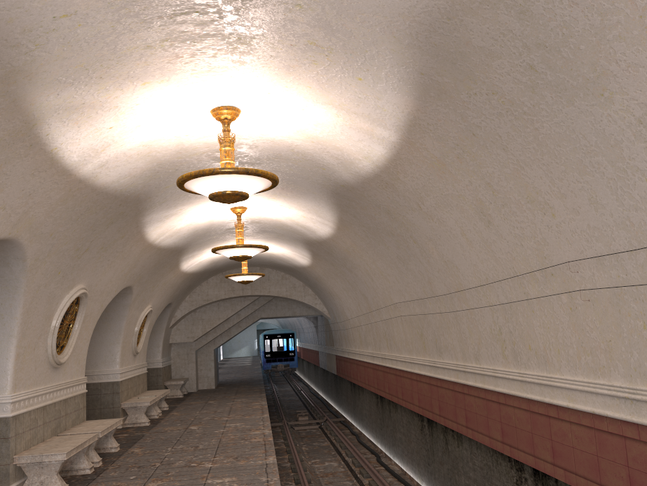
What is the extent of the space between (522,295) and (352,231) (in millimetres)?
4603

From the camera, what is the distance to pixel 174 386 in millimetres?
19482

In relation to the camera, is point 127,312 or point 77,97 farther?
point 127,312

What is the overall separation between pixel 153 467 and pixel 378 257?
4681 millimetres

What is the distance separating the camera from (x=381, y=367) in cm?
1341

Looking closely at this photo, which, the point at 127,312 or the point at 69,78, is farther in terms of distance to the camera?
the point at 127,312

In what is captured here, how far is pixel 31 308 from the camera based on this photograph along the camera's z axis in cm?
765

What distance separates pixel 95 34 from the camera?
14.1 ft

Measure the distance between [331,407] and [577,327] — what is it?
1899 centimetres

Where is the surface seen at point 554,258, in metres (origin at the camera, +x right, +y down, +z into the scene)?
(1.90, 0.13, 5.11)

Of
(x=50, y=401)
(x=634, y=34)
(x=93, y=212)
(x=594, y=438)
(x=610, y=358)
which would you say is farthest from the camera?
(x=50, y=401)

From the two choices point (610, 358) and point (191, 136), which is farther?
point (191, 136)

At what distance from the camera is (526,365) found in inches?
243

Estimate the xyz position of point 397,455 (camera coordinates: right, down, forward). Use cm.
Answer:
(151, 433, 1267)

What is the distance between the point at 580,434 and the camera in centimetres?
522

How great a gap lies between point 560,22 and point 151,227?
795 cm

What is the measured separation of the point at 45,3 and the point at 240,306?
17743 mm

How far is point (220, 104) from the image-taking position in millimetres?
6110

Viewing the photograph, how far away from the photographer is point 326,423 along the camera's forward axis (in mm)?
18588

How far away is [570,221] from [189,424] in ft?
34.0

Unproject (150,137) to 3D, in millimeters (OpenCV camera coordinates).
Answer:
(-1823, -1107, 6544)

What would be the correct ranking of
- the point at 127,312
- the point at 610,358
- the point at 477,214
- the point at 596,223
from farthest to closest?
the point at 127,312 > the point at 477,214 > the point at 610,358 > the point at 596,223

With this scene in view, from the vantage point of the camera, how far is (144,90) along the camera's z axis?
17.7ft
